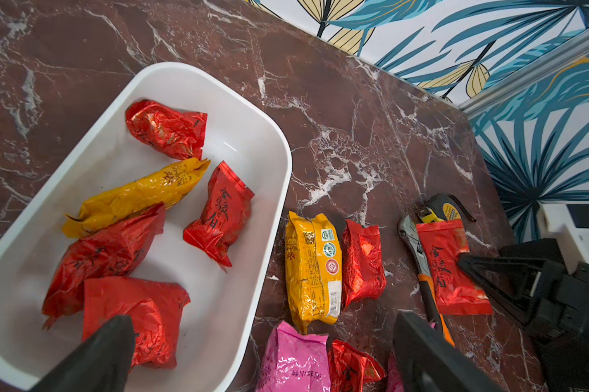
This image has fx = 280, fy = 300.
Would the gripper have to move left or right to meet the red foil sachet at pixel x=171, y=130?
Left
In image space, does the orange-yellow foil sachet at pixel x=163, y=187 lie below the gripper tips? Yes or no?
No
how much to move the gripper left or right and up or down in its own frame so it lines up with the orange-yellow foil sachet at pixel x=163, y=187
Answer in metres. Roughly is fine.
0.08 metres to the left and 0.02 metres down
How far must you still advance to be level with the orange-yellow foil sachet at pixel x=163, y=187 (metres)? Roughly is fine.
0.12 metres
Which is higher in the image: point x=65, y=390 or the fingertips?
The fingertips
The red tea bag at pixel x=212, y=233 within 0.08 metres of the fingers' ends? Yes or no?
No
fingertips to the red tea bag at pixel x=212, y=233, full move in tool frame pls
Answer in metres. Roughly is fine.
0.04 metres to the left, 0.07 metres down and 0.13 metres forward
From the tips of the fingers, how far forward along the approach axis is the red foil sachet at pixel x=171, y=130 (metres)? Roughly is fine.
0.20 metres
